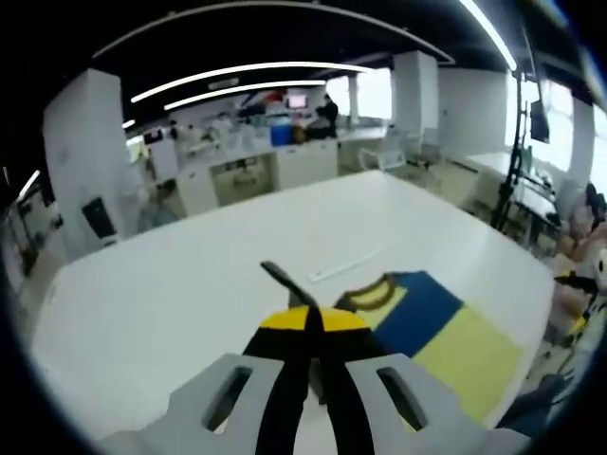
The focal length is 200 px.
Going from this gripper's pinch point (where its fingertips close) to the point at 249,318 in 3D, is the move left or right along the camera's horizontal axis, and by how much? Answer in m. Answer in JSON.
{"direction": "left", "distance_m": 0.137}

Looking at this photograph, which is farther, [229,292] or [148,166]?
[148,166]

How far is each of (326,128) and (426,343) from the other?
102.66 inches

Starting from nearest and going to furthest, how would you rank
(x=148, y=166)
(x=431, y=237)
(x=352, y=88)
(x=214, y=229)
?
(x=431, y=237) → (x=214, y=229) → (x=148, y=166) → (x=352, y=88)

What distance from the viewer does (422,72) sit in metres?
2.763

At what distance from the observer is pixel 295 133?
7.432 feet

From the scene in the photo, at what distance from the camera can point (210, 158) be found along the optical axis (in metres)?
2.113

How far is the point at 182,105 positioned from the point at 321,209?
695.5 centimetres

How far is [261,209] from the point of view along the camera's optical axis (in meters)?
0.859

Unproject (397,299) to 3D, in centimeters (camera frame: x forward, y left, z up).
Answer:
(41.3, -20.0, -18.0)

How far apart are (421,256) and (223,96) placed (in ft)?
23.420

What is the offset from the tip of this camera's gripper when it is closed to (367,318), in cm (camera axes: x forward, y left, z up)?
(25.7, -12.1, -15.6)

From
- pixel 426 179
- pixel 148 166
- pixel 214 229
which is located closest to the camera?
pixel 214 229

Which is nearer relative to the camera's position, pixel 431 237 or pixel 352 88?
pixel 431 237

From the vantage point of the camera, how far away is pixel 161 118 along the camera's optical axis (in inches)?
177.69

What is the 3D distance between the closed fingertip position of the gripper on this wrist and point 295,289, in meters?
0.011

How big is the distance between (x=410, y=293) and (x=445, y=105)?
522.4 centimetres

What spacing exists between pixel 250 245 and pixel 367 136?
2746 mm

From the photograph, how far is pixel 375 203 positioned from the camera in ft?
2.741

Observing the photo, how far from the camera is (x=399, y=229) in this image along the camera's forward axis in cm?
65.2

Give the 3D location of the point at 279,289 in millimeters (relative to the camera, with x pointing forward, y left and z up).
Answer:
(476, 80, -169)

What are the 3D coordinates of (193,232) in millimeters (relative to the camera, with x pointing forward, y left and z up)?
(734, 489, -46)

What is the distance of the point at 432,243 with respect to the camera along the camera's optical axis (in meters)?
0.570

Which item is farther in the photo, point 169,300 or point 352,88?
point 352,88

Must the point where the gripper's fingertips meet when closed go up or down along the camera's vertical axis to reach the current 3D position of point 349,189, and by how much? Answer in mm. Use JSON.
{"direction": "up", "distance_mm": 211}

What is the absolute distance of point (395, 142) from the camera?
2.194 meters

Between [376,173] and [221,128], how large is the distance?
5244 mm
